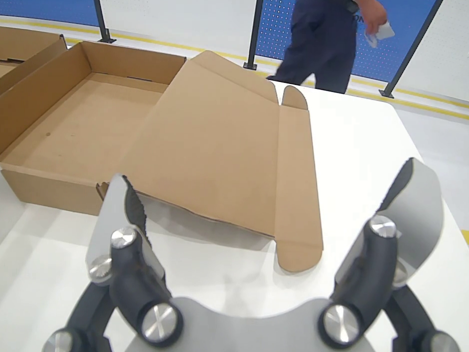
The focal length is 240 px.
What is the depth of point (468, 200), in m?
1.54
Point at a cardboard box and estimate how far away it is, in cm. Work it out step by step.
Position in the image: (210, 144)
Edges: (1, 95), (315, 179)
Size in the image = sqrt((315 - 1)^2 + (179 - 95)^2) = 325 px
Physical size ≈ 48.3 cm
Distance from the camera = focal length * physical size / size in the image = 240 * 48.3 / 325 = 35.7 cm
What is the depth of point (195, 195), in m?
0.27
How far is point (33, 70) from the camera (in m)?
0.40
